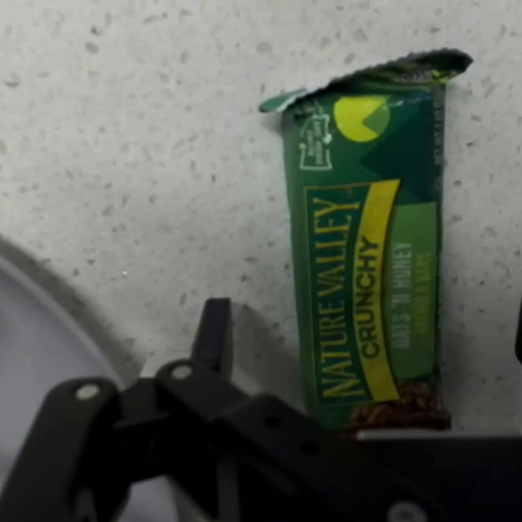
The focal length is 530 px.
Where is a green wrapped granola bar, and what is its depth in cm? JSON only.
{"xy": [364, 240], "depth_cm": 14.4}
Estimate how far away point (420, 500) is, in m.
0.070
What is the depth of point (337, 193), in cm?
13.8
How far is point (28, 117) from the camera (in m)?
0.147
